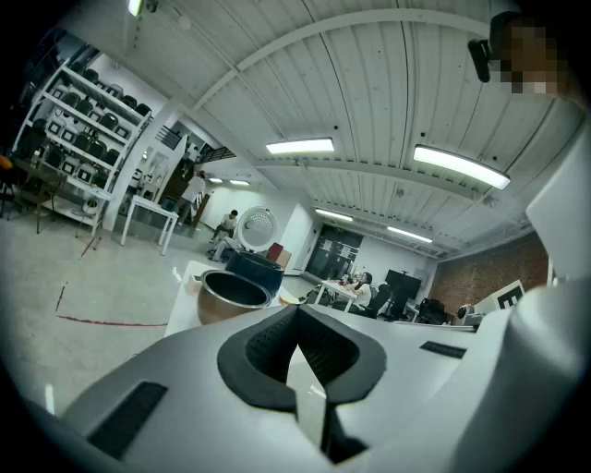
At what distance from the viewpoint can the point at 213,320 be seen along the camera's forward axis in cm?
30.6

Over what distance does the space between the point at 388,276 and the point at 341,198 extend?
3129mm

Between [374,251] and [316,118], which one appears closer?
[316,118]

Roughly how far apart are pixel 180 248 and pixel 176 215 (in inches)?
38.74

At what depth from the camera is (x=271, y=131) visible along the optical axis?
223.1 centimetres

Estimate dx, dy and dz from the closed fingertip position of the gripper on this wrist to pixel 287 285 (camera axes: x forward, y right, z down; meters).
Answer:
(3.762, -0.260, 1.381)

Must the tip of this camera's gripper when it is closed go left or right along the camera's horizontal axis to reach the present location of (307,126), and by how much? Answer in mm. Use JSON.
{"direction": "right", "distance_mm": 157}

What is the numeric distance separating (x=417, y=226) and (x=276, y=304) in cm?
419.2

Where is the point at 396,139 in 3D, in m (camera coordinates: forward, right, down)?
(1.374, 1.313, -1.276)

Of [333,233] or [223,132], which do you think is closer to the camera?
[223,132]

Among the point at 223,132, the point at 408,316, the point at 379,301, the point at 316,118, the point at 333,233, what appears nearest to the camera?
the point at 316,118

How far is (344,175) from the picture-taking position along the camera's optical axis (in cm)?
272.3

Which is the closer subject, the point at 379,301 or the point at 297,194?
the point at 379,301

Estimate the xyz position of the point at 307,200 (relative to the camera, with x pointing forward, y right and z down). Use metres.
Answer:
(4.401, 0.342, -1.165)

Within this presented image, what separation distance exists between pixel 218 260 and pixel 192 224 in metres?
2.182

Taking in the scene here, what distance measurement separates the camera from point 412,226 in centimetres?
315.6

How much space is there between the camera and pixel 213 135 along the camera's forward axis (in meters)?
2.343

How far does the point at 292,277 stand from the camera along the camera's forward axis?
4.973 metres

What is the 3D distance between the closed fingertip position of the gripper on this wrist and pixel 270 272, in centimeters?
49.8

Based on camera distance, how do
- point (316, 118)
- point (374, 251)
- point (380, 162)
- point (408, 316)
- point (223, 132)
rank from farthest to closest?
point (374, 251) → point (408, 316) → point (223, 132) → point (380, 162) → point (316, 118)

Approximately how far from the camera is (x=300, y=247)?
490.9 cm

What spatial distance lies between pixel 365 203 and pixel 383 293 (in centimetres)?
228.5

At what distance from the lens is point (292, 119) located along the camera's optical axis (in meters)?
1.806

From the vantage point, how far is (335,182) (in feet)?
10.272

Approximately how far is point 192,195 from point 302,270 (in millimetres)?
4549

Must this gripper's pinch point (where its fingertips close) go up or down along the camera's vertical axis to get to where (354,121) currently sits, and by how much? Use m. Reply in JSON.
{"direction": "up", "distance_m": 1.560}

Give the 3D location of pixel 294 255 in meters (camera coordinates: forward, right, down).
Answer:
(4.725, -0.079, 0.662)
